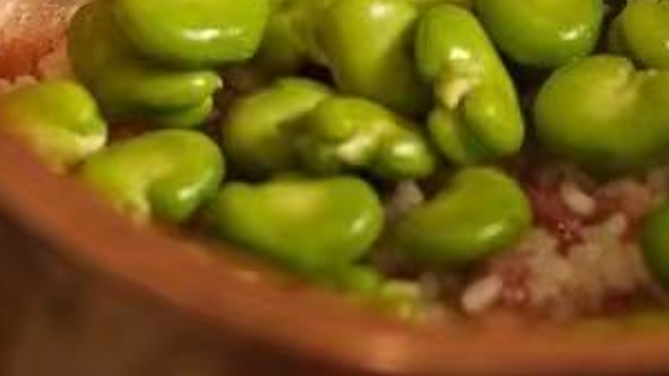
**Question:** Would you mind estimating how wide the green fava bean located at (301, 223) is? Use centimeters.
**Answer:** 1.4

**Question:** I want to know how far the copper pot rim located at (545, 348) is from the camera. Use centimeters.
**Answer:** 67.2

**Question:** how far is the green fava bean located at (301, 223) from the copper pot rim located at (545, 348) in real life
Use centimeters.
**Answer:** 7.7

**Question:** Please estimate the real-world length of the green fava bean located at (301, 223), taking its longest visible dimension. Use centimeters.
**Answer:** 2.5

